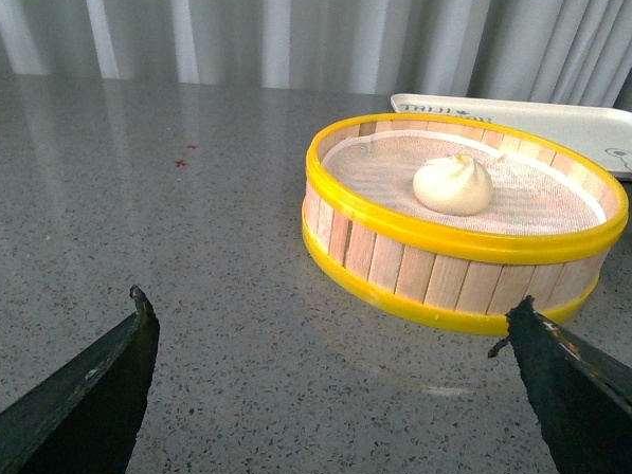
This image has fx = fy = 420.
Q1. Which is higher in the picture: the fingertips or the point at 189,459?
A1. the fingertips

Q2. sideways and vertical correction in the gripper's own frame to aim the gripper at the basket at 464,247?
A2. right: 3.1 inches, down: 1.8 inches

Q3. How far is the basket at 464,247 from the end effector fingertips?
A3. 5.6 inches

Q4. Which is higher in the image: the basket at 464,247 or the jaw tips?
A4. the basket at 464,247

